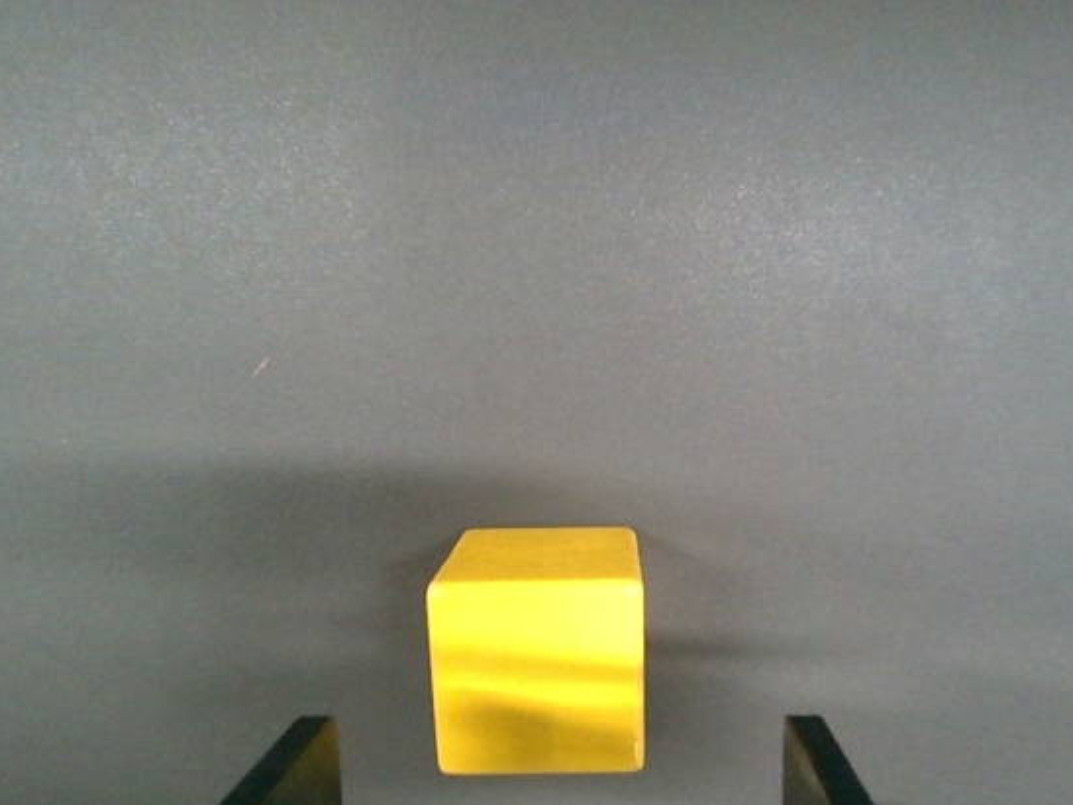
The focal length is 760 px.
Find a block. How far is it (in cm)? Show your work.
Position in the image: (540, 650)
Endpoints: (429, 653), (644, 648)
Apparent span = √((644 - 429)² + (653 - 648)²) = 215 px
Actual span ≈ 4.9 cm
Depth = focal length × actual span / apparent span = 760 × 4.9 / 215 = 17.3 cm
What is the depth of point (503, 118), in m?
0.20
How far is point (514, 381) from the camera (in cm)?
21.5
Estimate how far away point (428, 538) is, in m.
0.22
